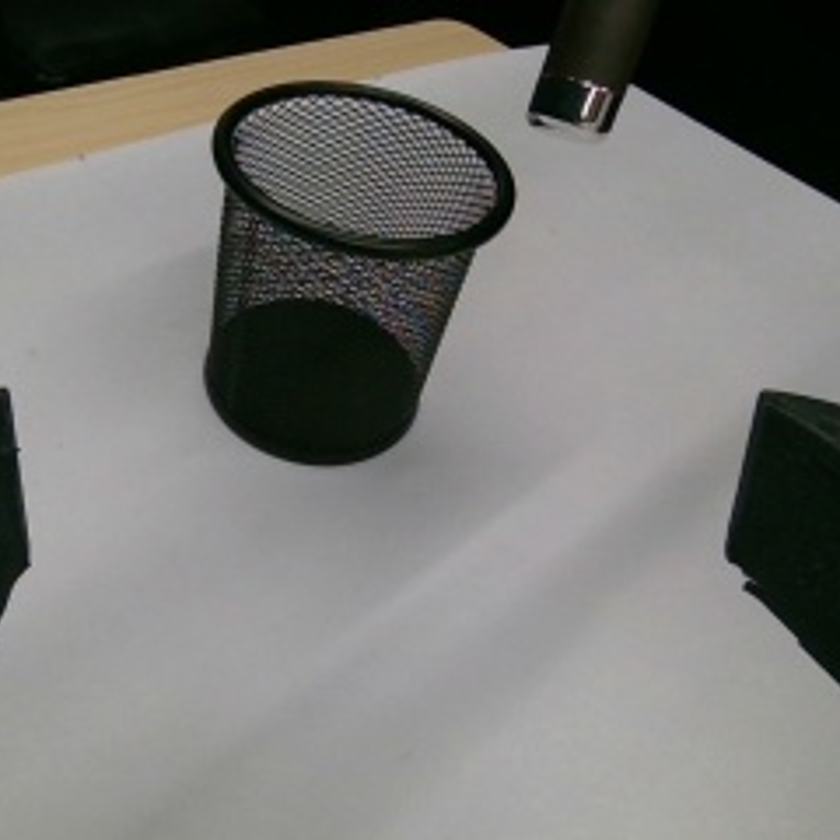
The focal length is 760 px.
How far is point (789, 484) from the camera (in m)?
0.086
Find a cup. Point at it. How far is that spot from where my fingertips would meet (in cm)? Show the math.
Where the fingertips would meet: pixel (393, 471), depth ≈ 11.4 cm
Cup: pixel (369, 183), depth ≈ 27.4 cm
Forward = object depth - fingertip depth = 27.4 - 11.4 = 16.0 cm
Right of the fingertips ≈ 0.5 cm
Down from the fingertips ≈ -9.3 cm
Distance = √(forward² + right² + down²) = √(16.0² + 0.5² + (-9.3)²) = 18.5 cm
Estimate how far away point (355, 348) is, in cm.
23.2
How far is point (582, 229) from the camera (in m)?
0.407
